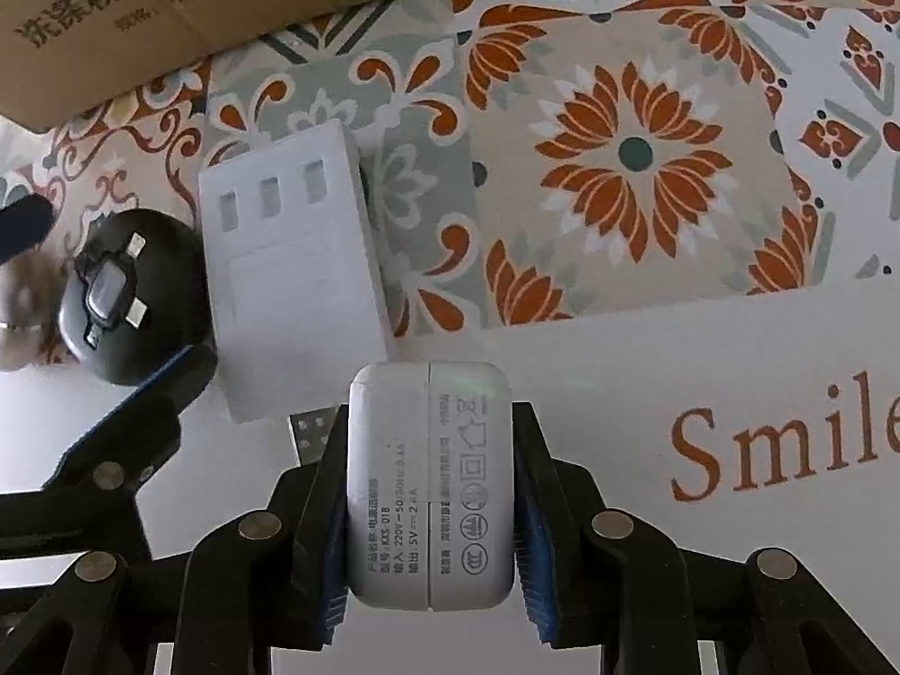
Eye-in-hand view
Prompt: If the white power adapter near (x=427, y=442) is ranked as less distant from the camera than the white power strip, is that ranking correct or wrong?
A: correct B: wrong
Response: A

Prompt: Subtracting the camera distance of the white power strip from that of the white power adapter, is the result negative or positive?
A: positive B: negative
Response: B

